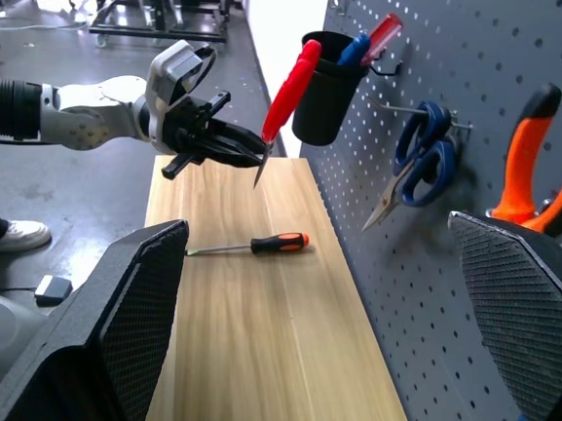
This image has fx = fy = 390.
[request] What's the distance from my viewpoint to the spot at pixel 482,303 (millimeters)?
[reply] 91
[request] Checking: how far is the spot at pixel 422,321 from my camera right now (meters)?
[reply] 0.376
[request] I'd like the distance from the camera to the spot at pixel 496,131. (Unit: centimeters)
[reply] 26.8
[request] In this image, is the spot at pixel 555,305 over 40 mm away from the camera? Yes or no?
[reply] yes
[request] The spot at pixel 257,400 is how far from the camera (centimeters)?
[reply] 39.3
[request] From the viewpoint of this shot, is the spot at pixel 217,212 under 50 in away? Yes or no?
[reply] yes
